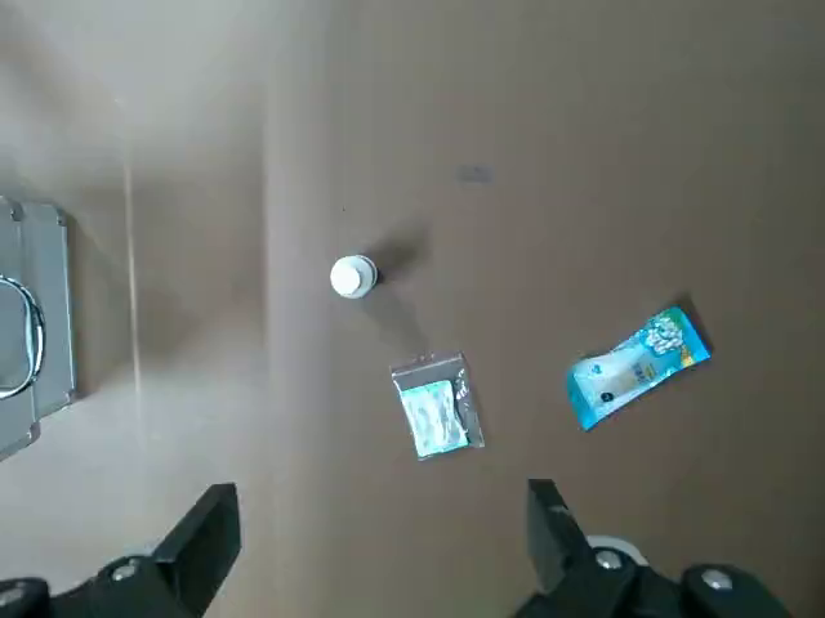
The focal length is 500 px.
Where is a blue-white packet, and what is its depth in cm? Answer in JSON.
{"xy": [602, 383], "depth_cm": 60.3}
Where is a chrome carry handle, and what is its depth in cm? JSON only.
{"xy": [35, 325], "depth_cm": 54.6}
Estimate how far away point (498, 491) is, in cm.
63.5
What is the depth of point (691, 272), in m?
0.59
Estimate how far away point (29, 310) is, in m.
0.54
